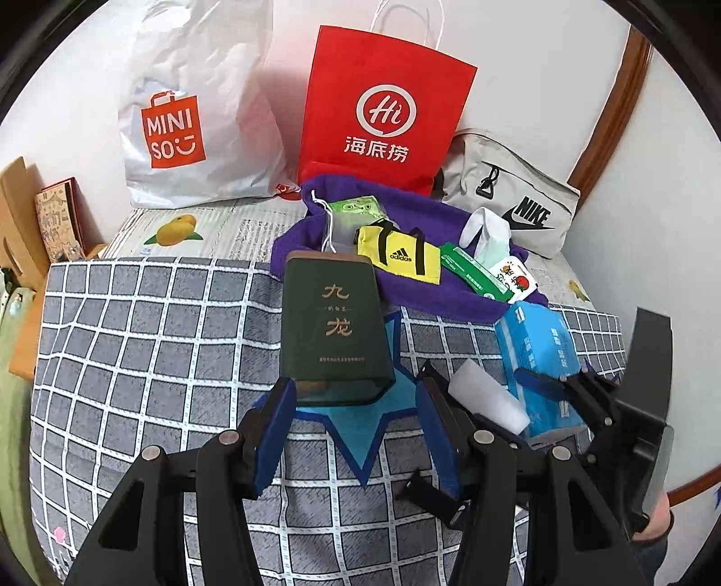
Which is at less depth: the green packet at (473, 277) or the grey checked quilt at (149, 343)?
The grey checked quilt is nearer.
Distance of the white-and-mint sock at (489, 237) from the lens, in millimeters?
The depth is 348 mm.
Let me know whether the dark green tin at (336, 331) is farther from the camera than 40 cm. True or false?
false
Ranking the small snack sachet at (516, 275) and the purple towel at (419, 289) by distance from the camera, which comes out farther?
the small snack sachet
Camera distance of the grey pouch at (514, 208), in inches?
Roughly 16.3 in.
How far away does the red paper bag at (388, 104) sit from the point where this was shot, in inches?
That's 12.0 in.
